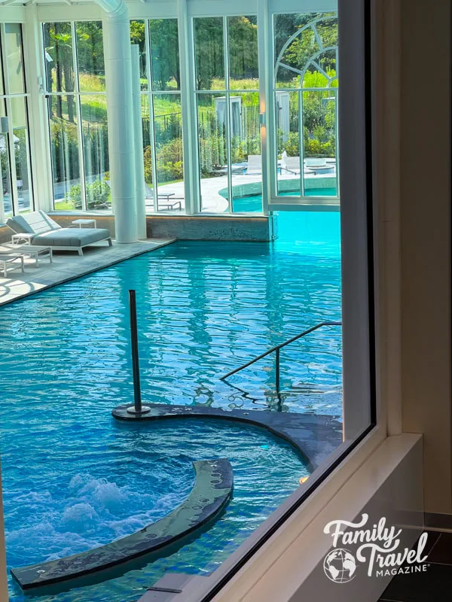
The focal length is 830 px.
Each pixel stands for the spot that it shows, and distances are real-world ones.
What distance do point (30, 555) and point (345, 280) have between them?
3.64m

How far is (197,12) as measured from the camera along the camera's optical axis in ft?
57.6

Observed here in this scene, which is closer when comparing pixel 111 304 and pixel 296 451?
pixel 296 451

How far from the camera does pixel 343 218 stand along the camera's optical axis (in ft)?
9.52

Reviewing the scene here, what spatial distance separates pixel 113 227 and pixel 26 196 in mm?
2123

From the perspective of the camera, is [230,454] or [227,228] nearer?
[230,454]

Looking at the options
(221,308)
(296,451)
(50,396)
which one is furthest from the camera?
(221,308)

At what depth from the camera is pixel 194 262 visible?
1603 centimetres

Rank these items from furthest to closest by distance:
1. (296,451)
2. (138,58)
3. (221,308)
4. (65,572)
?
(138,58) → (221,308) → (296,451) → (65,572)

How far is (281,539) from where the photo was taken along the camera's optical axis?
2217 millimetres

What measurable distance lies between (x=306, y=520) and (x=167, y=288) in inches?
450

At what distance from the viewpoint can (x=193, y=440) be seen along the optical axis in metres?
7.49

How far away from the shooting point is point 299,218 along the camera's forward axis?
18797 millimetres

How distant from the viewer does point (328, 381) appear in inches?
347

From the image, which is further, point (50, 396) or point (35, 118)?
point (35, 118)

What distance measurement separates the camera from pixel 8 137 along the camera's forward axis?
60.3 feet

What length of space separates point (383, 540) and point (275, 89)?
1568 centimetres

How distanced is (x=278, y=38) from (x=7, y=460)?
12.5 m

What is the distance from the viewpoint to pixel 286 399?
8.22 m

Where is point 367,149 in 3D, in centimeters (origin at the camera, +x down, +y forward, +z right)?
(-53, 289, 49)

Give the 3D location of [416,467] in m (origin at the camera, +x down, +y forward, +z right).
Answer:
(0.61, 3.03, 0.69)

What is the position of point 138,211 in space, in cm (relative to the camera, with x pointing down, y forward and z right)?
(-197, 1825, -192)

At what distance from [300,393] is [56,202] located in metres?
12.6
